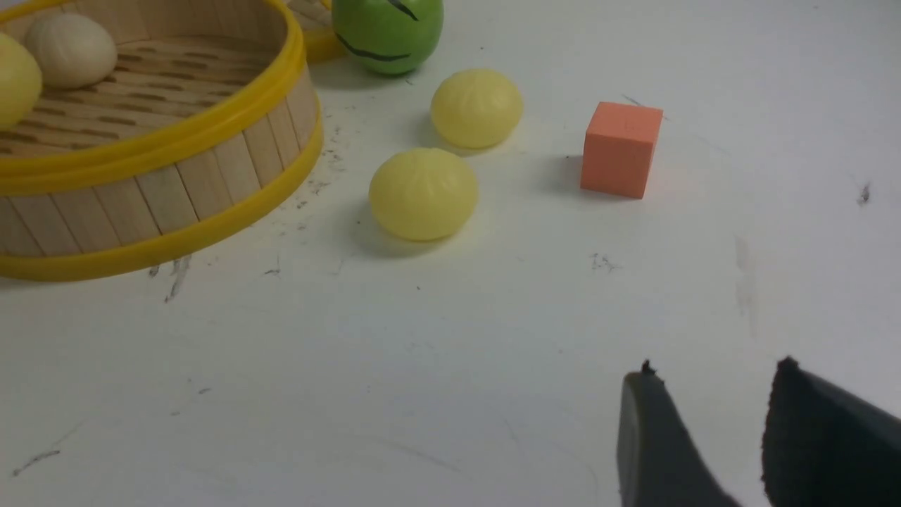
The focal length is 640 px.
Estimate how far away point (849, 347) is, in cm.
26.5
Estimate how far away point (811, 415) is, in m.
0.099
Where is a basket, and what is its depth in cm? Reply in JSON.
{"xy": [151, 159], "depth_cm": 28.7}
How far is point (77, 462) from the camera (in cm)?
24.0
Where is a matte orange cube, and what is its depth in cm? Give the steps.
Pixel: (624, 127)
Edge pixels: (612, 194), (628, 104)
Apparent span = sqrt((628 - 612)**2 + (194 - 104)**2) = 91 px
Actual span ~ 4.8 cm
Depth = focal length * actual span / apparent span = 640 * 4.8 / 91 = 33.8 cm
